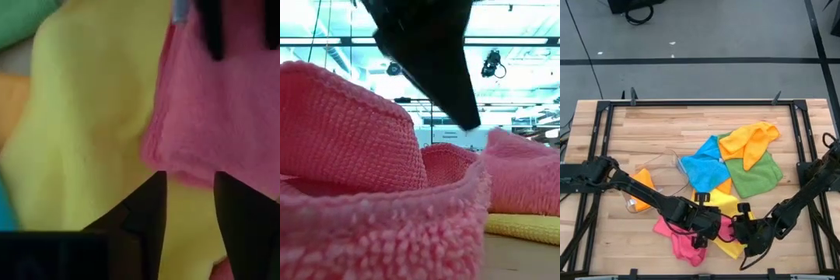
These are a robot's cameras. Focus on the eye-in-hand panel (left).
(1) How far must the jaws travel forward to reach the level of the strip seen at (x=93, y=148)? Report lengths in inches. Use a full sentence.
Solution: Moving straight along its axis, the tool tip reaches the level of the strip seen at (x=93, y=148) after 1.7in.
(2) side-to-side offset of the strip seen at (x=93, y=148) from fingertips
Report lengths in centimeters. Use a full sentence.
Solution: Taken left-right from the claw, the strip seen at (x=93, y=148) is located 5.7cm left.
